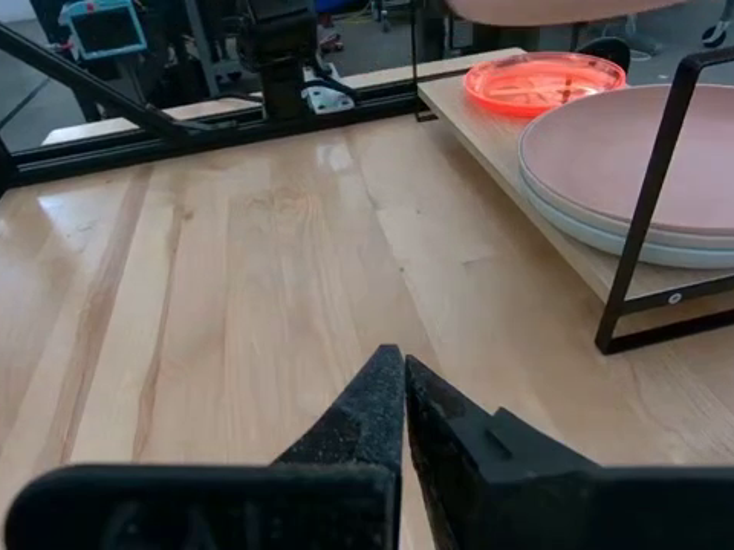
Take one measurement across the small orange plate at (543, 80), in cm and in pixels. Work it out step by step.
Physical span ≈ 15.1 cm
Edge pixels: (468, 99), (623, 69)
Span in pixels = √((623 − 468)² + (99 − 69)²) = 158 px
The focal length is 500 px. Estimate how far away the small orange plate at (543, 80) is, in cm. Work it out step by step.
Distance from the camera = focal length × physical span / span in pixels = 500 × 15.1 / 158 = 47.8 cm
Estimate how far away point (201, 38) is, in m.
2.390
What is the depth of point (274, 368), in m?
0.330
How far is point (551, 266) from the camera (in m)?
0.376
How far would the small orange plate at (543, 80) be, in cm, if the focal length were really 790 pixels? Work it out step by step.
Distance from the camera = focal length × physical span / span in pixels = 790 × 15.1 / 158 = 75.5 cm
